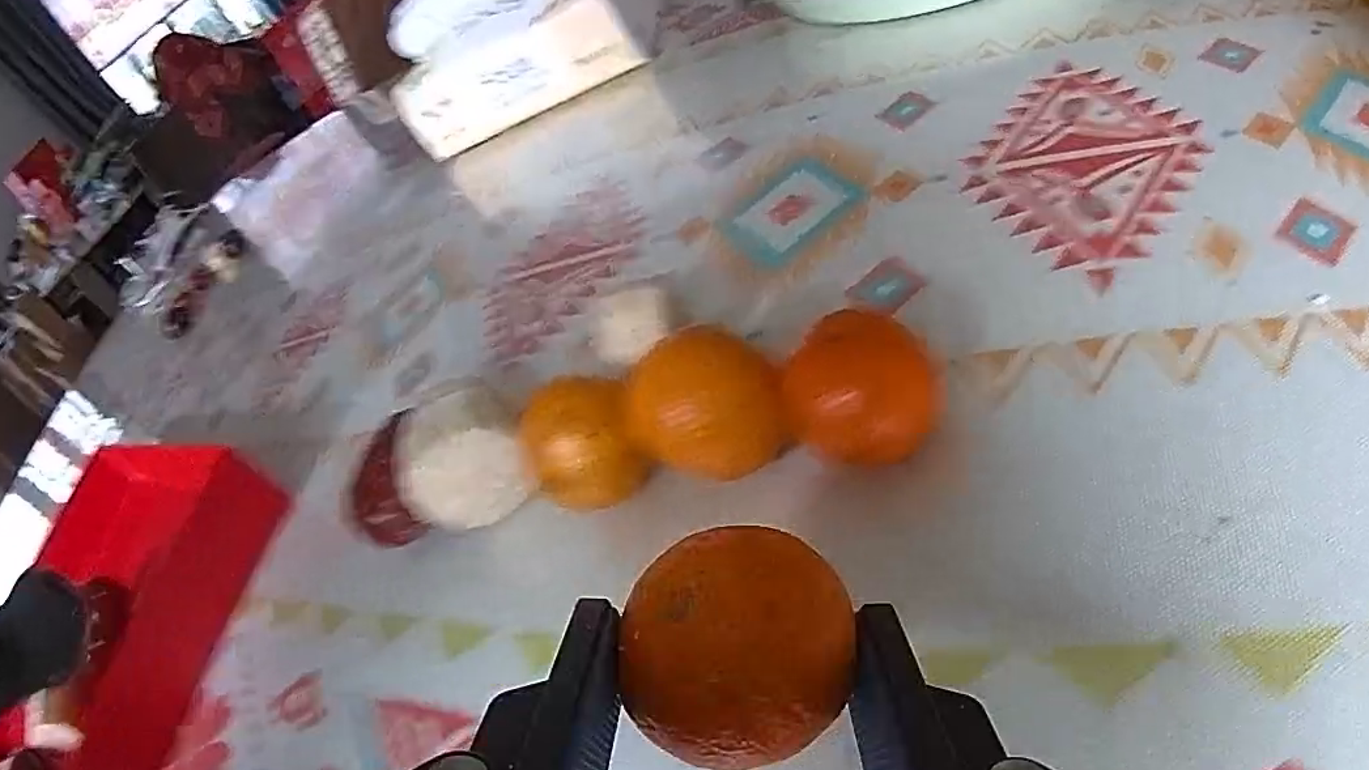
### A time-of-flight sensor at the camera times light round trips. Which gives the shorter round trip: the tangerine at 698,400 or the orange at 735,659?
the orange

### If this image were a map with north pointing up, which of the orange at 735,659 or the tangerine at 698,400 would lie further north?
the tangerine

